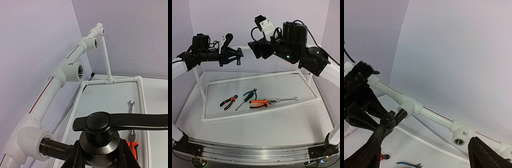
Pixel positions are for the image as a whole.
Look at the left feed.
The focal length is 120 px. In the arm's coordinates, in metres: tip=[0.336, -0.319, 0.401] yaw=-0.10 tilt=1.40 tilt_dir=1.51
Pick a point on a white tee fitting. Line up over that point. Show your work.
White tee fitting: at (29, 141)
Where the gripper would land: (102, 146)
Error right in the image ≈ -0.081 m
Error up in the image ≈ 0.005 m
Image right, in the arm's axes = (cos(yaw), sin(yaw)) = (cos(-0.10), sin(-0.10)) = (0.995, -0.100)
Image up, in the arm's axes = (-sin(yaw), cos(yaw)) = (0.100, 0.995)
Move = error right * image right + error up * image up = -0.081 * (0.995, -0.100) + 0.005 * (0.100, 0.995) = (-0.080, 0.013) m
Target = tip + move = (0.336, -0.319) + (-0.080, 0.013) = (0.256, -0.306) m
Distance to move = sqrt((-0.080)^2 + 0.013^2) = 0.081 m
Lined up before the move (within 0.02 m)? 0.081 >= 0.02, so no
